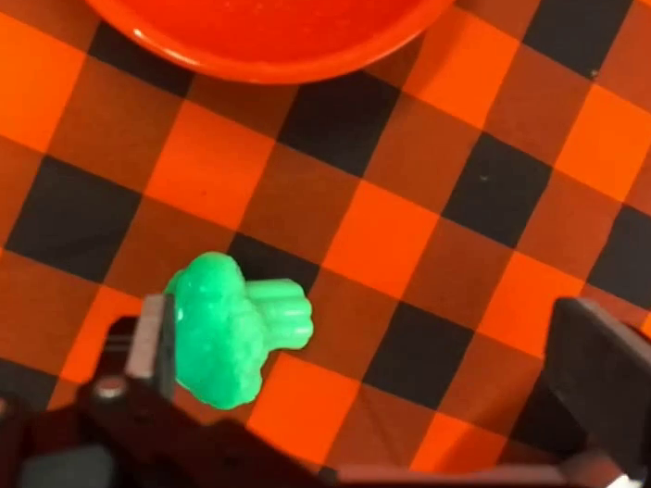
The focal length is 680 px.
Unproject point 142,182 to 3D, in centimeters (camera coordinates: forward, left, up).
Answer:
(26.8, 7.4, 2.5)

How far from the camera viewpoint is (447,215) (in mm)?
316

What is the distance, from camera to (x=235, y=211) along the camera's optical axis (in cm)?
28.3

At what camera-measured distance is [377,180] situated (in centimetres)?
30.2

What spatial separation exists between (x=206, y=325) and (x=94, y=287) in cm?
6.3

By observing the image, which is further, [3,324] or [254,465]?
[3,324]

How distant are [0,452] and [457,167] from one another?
0.830 ft

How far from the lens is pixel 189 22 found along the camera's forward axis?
23.2cm

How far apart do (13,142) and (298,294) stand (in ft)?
0.414

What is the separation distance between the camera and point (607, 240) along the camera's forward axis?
34.5cm

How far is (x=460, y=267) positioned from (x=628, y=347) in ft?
0.595

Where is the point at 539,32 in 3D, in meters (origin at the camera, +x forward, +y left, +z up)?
(0.316, -0.093, 0.093)

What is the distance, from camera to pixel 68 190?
0.851ft

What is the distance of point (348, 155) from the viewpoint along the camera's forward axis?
11.65 inches

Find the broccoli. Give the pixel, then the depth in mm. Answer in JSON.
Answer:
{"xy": [238, 330], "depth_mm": 237}

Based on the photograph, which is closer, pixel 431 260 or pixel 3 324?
pixel 3 324

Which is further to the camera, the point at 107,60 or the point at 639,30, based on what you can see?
the point at 639,30

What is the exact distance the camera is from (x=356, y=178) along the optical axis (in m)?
0.299
